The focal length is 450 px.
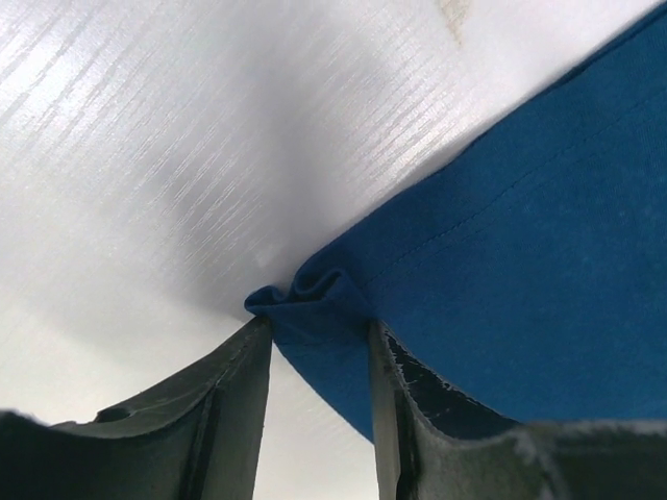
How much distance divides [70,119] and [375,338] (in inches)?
3.79

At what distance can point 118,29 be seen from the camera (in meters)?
0.104

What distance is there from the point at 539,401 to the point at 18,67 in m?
0.212

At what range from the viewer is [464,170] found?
131mm

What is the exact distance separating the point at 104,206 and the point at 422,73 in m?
0.094

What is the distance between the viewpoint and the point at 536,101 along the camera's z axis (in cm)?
12.4

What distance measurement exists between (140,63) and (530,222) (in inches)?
4.78

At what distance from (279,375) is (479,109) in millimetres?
112

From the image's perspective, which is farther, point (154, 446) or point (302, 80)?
point (302, 80)

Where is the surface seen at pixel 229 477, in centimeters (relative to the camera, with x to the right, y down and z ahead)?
(-2.1, 4.6, 9.0)

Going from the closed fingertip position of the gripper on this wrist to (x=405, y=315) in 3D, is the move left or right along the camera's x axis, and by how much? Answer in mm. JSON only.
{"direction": "right", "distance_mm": 30}

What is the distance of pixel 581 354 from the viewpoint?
0.582 feet

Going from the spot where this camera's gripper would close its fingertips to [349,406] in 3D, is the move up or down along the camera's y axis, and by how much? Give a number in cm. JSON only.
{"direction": "down", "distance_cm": 3.6}

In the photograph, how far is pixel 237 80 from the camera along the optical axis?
0.113 meters

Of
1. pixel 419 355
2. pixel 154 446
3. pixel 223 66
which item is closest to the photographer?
pixel 154 446

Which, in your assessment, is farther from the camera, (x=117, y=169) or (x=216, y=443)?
(x=117, y=169)

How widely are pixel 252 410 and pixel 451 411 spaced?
5.7 cm

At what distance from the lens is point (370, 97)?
0.119 meters

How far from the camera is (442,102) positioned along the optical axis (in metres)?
0.122

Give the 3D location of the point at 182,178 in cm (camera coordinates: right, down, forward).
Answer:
(-4.1, -2.0, 12.4)

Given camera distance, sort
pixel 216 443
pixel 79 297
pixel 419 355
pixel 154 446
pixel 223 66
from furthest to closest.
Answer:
pixel 419 355, pixel 79 297, pixel 223 66, pixel 216 443, pixel 154 446

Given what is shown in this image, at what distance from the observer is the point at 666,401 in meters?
0.195

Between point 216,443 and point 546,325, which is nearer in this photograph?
point 216,443

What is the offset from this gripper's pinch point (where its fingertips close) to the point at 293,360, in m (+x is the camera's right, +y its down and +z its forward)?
(-0.010, 0.014, 0.011)

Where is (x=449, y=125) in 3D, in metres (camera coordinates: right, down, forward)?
(0.033, -0.035, 0.125)

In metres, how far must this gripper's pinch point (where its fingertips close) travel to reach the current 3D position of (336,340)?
0.011

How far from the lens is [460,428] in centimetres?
6.5
